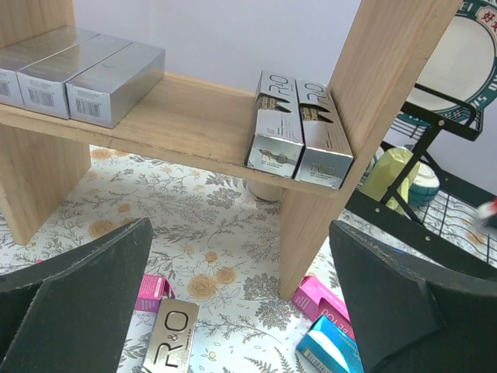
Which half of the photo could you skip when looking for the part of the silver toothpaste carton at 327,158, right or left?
Left
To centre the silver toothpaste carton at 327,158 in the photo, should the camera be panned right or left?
Right
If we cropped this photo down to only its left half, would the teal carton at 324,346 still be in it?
No
